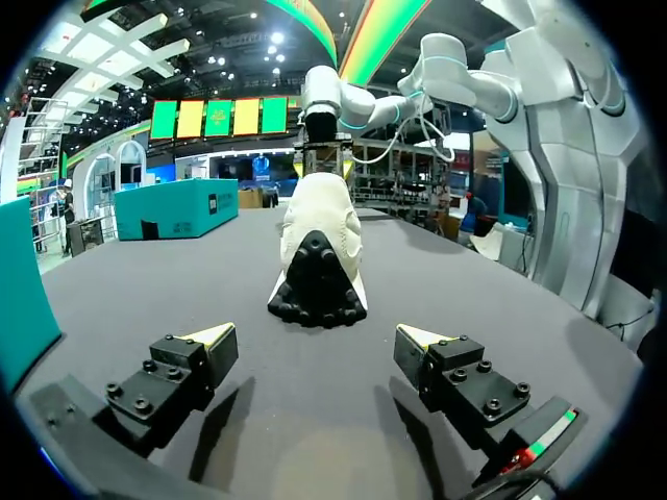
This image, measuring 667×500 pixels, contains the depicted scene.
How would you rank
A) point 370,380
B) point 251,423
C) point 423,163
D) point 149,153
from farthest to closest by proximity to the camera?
1. point 149,153
2. point 423,163
3. point 370,380
4. point 251,423

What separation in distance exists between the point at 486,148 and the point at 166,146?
7681 mm

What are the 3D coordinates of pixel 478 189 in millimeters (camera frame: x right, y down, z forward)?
(3233, -1273, 3724)

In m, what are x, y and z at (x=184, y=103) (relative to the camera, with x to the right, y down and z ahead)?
(-3.725, -3.851, 3.974)

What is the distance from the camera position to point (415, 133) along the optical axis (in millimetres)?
2486

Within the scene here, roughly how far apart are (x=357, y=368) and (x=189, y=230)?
487mm

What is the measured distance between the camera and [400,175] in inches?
99.70

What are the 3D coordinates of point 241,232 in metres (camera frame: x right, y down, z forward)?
(-0.211, -0.041, 0.521)

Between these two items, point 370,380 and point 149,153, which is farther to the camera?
point 149,153

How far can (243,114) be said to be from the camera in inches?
175.42

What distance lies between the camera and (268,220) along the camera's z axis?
2.295 ft

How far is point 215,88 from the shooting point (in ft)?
13.811

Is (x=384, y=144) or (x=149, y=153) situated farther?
(x=149, y=153)

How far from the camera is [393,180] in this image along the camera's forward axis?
254.3cm

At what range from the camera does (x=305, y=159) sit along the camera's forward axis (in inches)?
18.05

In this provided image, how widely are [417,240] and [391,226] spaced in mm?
154

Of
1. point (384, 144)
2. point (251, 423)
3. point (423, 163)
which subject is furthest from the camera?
point (423, 163)

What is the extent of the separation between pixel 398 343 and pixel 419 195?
3.010 meters

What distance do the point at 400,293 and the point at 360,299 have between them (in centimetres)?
6.9

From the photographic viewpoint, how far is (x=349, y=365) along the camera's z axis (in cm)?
13.4

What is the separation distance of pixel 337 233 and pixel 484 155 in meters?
5.064

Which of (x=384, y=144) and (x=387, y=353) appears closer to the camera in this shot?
(x=387, y=353)

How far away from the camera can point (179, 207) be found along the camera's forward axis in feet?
1.416
